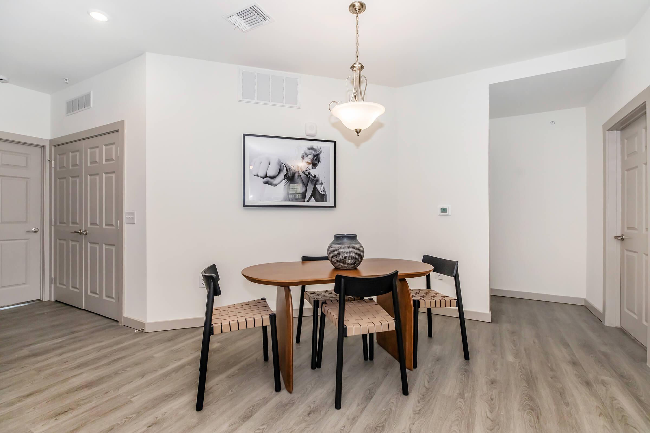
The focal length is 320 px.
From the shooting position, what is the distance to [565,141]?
13.2ft

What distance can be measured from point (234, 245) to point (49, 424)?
1.86m

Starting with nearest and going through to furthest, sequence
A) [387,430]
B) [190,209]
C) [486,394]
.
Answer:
[387,430] → [486,394] → [190,209]

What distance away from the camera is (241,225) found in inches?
130

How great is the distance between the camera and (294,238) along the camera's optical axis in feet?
11.4

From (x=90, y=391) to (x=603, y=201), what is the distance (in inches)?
190

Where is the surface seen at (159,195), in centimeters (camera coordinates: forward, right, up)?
(306, -161, 21)

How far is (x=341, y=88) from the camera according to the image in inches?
143

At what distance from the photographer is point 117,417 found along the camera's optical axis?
1735mm

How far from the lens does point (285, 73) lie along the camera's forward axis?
343cm

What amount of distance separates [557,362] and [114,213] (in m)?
4.19

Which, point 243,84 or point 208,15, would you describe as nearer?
point 208,15

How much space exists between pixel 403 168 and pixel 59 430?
3.61 m

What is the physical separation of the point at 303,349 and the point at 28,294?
3765 millimetres

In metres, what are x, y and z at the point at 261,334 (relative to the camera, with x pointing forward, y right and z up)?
(2.96, -0.59, -1.11)

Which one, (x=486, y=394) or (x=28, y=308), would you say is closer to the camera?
(x=486, y=394)

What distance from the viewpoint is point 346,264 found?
225cm

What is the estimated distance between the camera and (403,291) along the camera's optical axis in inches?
91.7

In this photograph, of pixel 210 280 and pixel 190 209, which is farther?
pixel 190 209

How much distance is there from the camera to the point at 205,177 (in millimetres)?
3193

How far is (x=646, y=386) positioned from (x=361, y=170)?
2.87m

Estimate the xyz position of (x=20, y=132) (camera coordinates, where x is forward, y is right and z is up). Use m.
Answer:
(3.82, -3.69, 1.02)

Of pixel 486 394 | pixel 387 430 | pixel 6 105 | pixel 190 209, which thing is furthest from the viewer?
pixel 6 105
